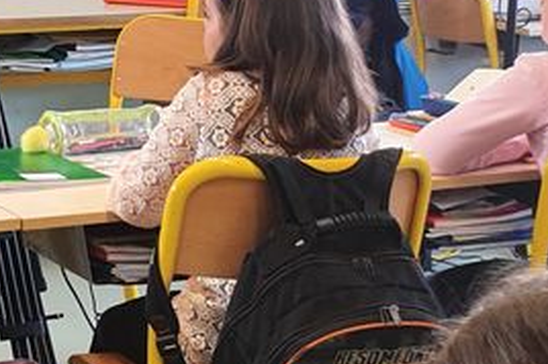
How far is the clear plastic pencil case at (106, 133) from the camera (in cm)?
298.0
